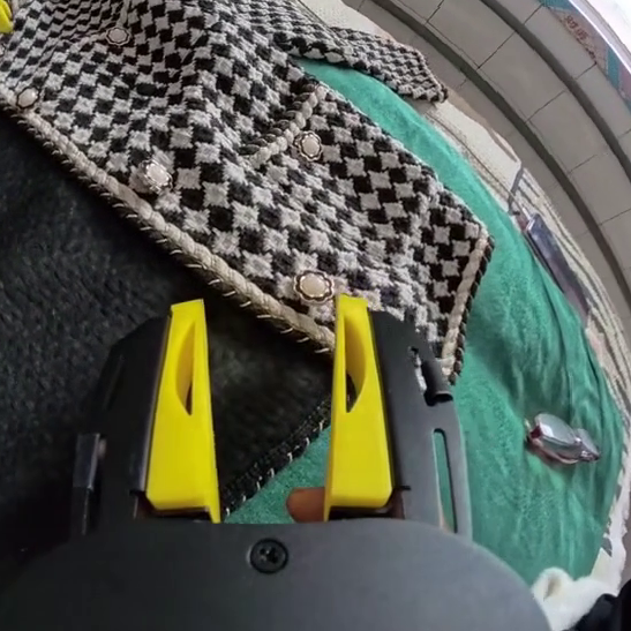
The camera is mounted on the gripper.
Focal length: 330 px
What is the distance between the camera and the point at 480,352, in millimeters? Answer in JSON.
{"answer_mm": 291}

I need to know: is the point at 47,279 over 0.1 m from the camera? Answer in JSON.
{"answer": true}

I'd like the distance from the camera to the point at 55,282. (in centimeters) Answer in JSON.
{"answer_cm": 13.6}

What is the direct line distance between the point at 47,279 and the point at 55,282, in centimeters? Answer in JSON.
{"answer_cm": 0.5}

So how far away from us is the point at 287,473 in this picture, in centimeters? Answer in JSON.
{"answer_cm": 17.9}

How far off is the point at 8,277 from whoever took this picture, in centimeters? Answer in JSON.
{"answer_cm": 12.3}

